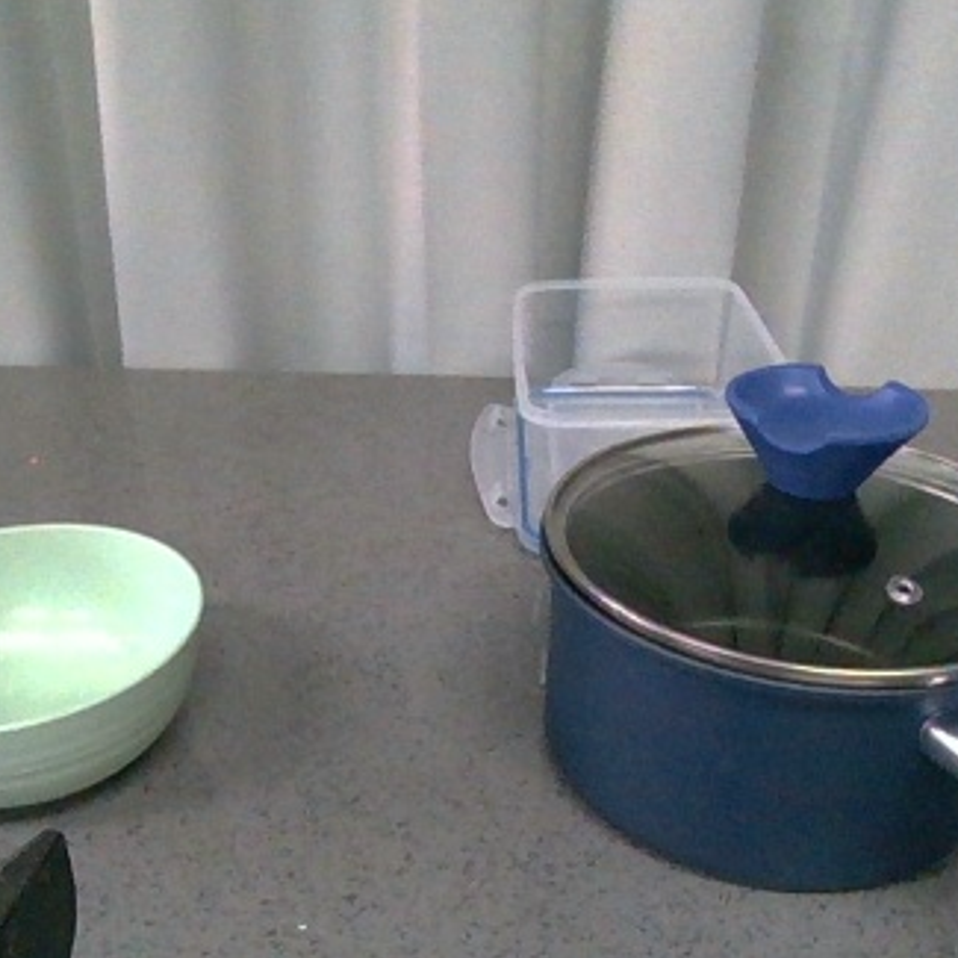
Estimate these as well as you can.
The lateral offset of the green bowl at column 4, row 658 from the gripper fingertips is 0.18 m left.
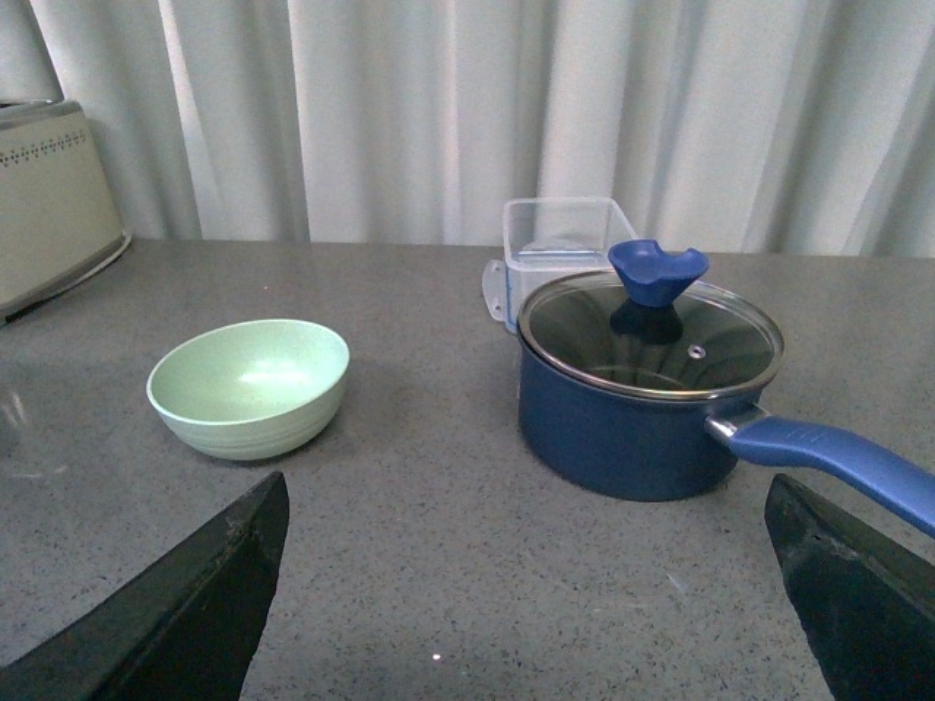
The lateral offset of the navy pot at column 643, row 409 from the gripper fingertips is 0.09 m right.
